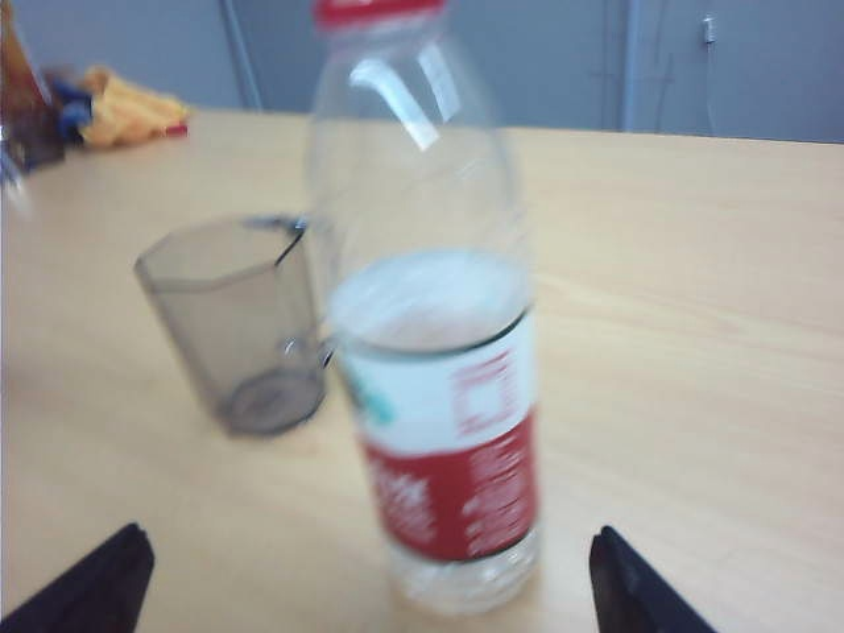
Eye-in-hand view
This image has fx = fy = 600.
Prompt: How far should the jaws open to grab the mug?
Response: 7.0 centimeters

Prompt: Check the length of the mug.
Response: 11.7 centimeters

Prompt: From the camera, how far is the bottle?
Response: 16.3 centimeters

Prompt: What's the distance to the mug from the camera position?
Response: 28.3 centimeters

